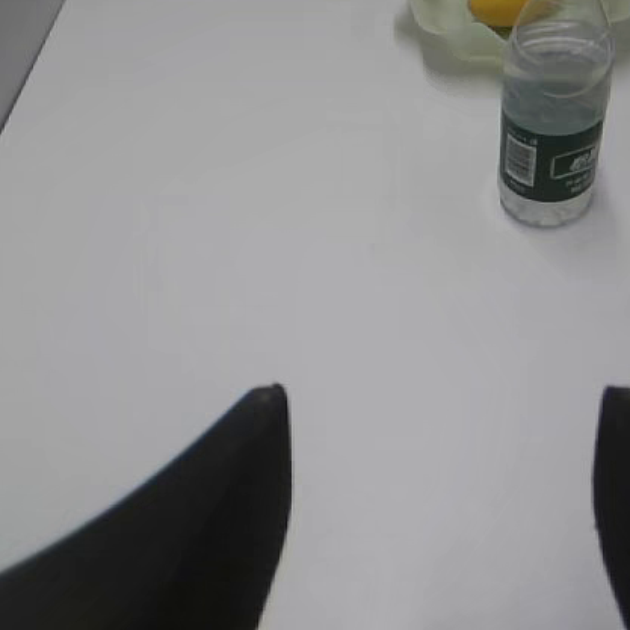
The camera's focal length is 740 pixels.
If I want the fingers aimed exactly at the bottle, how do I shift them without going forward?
right: 6.3 cm and up: 2.9 cm
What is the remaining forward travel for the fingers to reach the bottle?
about 27.7 cm
